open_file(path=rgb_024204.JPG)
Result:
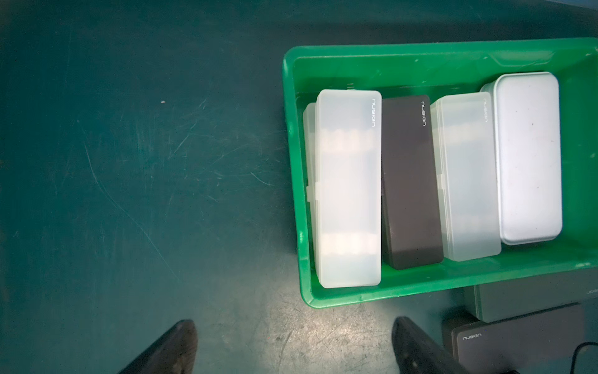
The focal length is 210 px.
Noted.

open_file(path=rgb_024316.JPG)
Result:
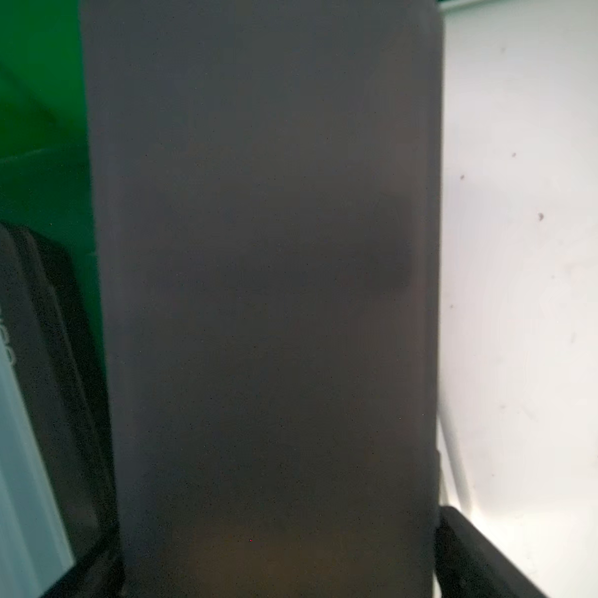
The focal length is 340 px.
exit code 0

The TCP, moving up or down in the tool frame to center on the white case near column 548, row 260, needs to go 5.3 centimetres up.
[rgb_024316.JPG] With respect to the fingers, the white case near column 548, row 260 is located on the right.
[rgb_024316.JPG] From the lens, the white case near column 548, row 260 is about 10.8 centimetres away.
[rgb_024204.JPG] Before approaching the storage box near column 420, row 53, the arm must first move 13.0 centimetres to the right and 11.2 centimetres up.
